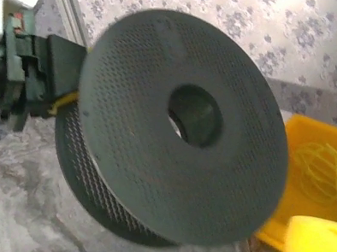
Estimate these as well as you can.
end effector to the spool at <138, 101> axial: 15.2 centimeters
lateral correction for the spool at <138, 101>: right
